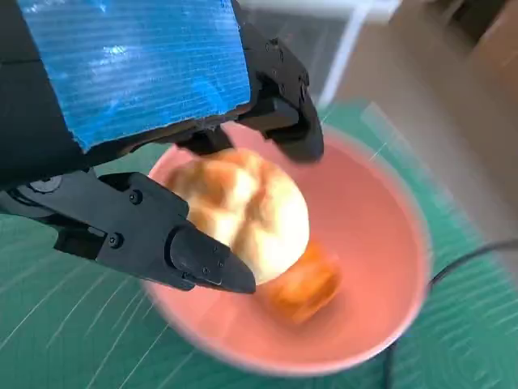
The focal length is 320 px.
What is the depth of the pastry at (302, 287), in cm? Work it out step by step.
Real size: about 6.0 cm
Edges: (272, 313), (334, 260)
Size in pixels = sqrt((334 - 272)^2 + (313 - 260)^2) = 82 px
Depth = focal length * real size / size in pixels = 320 * 6.0 / 82 = 23.4 cm
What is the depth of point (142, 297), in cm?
26.4
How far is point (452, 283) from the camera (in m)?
0.319
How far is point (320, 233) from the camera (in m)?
0.283
